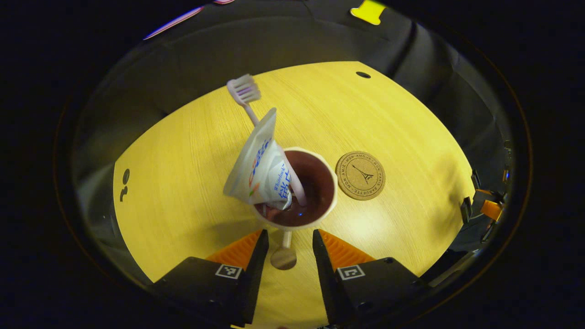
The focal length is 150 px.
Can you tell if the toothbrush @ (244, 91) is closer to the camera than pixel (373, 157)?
yep

